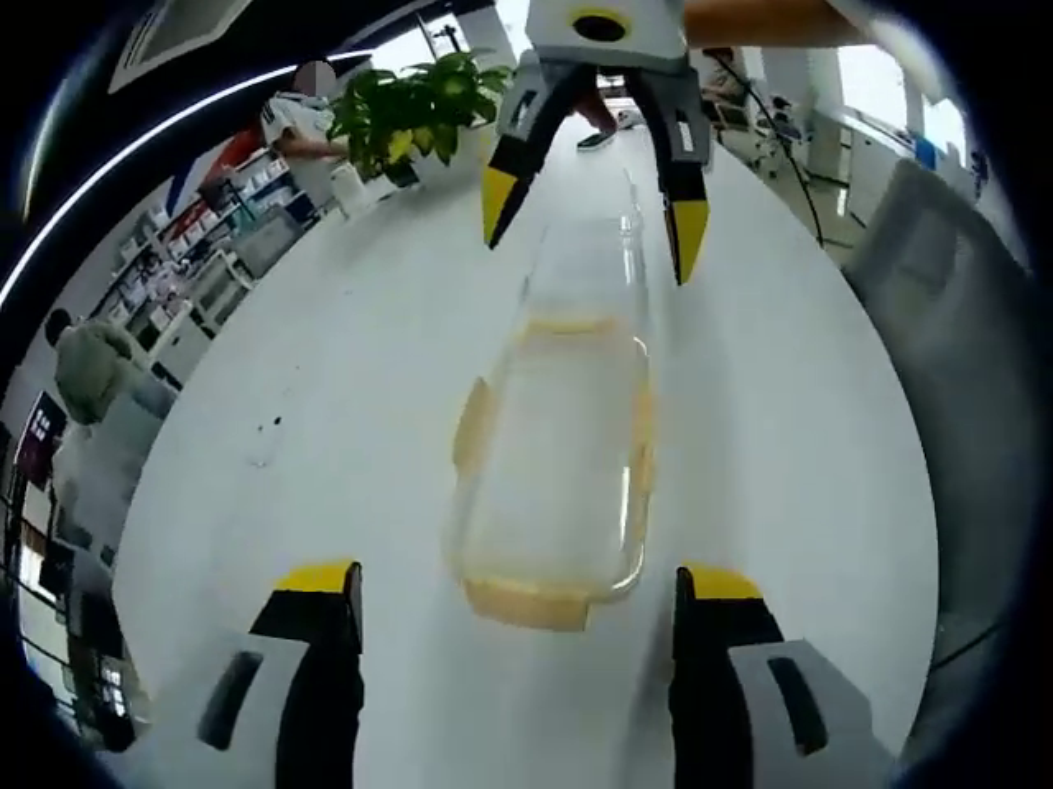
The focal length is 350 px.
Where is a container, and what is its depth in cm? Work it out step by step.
Location: (553, 439)
Opposite edges: (463, 412), (652, 429)
Span in the image = √((652 − 463)² + (429 − 412)²) = 190 px
Physical span ≈ 12.6 cm
Depth = focal length × physical span ÷ span in the image = 350 × 12.6 ÷ 190 = 23.2 cm
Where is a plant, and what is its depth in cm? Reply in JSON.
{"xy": [430, 114], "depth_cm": 42.5}
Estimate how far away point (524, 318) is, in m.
0.286
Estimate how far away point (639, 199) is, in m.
0.373
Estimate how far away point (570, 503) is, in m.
0.186
